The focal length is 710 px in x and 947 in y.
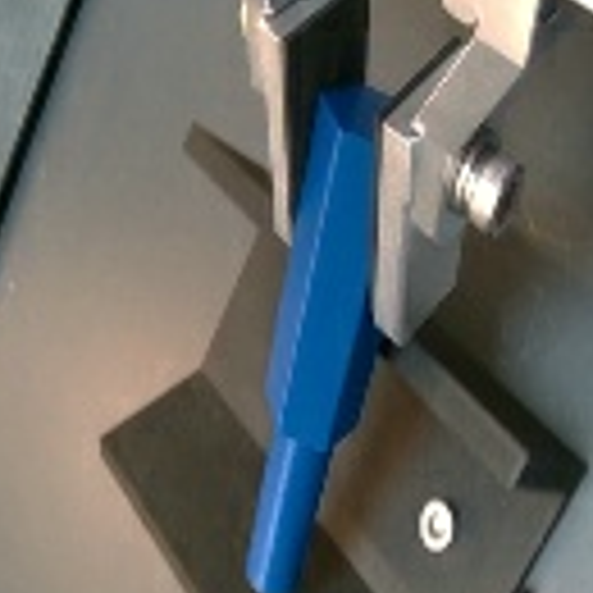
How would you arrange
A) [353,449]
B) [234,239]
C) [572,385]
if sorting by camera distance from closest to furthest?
1. [572,385]
2. [353,449]
3. [234,239]

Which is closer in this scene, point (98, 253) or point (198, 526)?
point (198, 526)

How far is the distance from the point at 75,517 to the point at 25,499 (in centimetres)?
3.6

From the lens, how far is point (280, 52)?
12.9 centimetres

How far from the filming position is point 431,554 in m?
0.191

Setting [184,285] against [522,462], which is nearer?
[522,462]

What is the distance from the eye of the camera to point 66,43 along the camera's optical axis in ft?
1.109

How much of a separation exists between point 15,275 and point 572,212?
0.253 m

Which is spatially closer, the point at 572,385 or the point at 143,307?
the point at 572,385

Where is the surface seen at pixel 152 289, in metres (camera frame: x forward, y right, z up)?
(0.282, -0.056, 0.001)

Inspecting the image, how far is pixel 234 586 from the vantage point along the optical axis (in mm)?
199

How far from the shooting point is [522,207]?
0.198 m

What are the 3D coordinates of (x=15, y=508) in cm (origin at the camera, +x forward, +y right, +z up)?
(31.6, -12.5, -7.1)

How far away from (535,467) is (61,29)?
272 mm

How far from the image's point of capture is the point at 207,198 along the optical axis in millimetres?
270

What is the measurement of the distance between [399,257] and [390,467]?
3.50 inches

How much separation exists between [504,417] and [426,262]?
4.0 cm

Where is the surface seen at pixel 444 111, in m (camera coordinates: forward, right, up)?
(0.108, 0.022, 0.020)

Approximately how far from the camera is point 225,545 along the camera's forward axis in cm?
20.7

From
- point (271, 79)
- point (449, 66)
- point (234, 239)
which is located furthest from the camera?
point (234, 239)

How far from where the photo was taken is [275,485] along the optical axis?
0.178m

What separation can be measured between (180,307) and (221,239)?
0.086ft

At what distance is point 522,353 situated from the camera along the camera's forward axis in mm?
191
